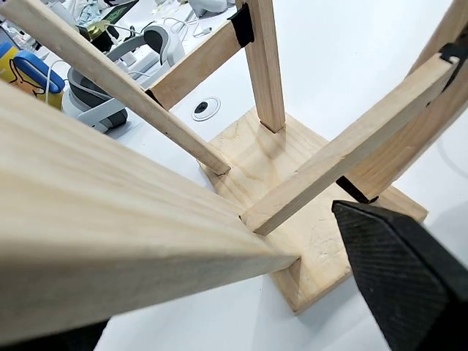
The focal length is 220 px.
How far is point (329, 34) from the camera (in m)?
0.374
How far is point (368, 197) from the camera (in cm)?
17.4
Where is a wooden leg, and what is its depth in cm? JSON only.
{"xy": [262, 51], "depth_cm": 22.4}
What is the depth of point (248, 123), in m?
0.329
